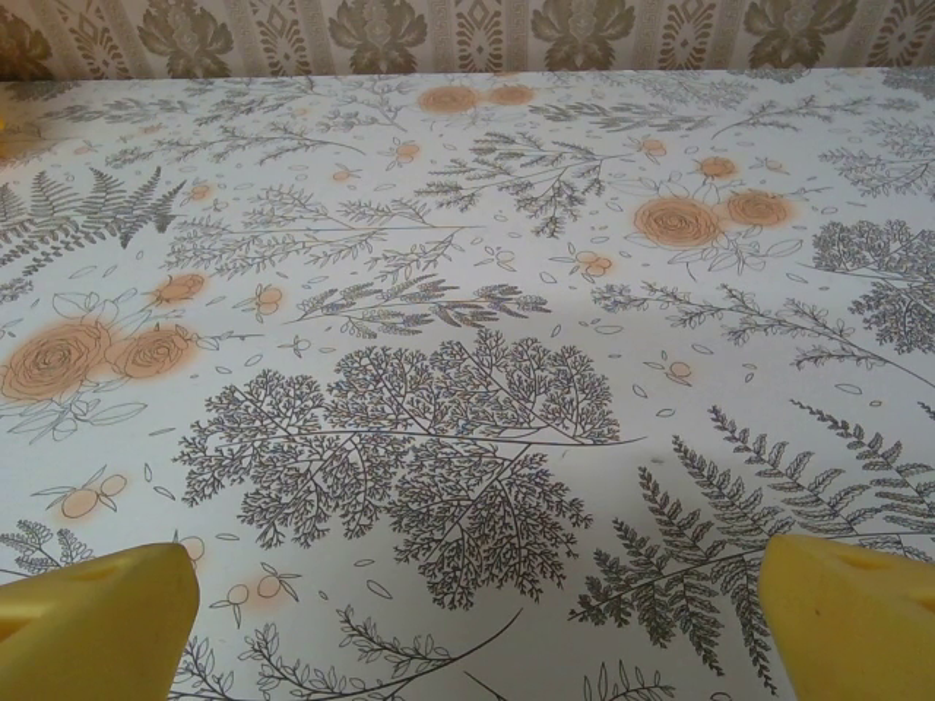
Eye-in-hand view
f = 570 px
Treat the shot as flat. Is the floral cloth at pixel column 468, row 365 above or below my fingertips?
Above
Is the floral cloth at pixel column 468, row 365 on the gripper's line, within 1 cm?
No
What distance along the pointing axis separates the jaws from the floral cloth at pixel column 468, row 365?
128 mm
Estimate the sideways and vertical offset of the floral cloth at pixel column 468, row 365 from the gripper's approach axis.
Left by 2 mm, down by 27 mm
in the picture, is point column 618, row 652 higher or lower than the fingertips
Lower
